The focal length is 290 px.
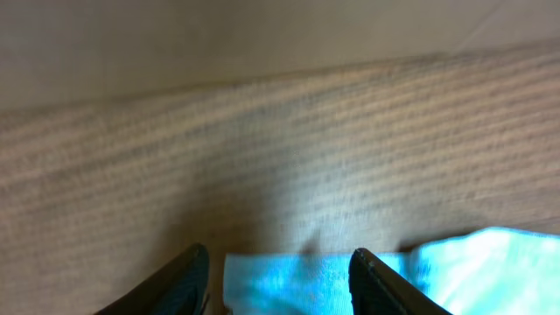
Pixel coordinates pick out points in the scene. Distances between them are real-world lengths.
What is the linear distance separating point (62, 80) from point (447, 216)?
0.646ft

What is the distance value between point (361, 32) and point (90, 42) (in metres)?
0.113

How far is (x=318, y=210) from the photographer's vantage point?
0.472 feet

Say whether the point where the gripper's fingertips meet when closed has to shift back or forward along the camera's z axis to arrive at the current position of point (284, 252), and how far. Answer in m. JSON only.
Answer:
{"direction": "forward", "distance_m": 0.043}

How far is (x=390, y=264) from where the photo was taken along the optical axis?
0.453ft

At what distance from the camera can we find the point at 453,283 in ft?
0.446

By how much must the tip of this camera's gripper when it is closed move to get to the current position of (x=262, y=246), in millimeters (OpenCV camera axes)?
(-8, 9, 44)

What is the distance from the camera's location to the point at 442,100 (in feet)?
0.528

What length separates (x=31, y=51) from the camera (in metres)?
0.107

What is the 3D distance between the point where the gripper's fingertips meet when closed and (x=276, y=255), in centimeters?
4.5

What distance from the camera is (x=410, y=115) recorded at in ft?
0.518

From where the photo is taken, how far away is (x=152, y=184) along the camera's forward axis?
14.5 cm

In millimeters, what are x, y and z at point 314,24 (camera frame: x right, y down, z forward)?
(14, -57, 119)

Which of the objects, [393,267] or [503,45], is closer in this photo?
[393,267]

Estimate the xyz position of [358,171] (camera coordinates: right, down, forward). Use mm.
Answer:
(40, 7, 149)

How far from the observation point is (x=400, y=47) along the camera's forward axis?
150mm

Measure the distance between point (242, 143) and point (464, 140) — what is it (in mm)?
121

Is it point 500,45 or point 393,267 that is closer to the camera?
point 393,267

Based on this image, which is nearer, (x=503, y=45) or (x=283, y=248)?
(x=283, y=248)

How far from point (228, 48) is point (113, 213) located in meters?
0.098

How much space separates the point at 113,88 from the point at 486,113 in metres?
0.203

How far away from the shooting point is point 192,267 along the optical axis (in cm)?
8.0

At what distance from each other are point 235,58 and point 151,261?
10.5 centimetres

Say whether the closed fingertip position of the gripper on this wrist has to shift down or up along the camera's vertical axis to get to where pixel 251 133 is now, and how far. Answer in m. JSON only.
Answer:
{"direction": "up", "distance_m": 0.047}

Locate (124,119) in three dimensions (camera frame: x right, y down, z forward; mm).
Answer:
(-84, -21, 153)
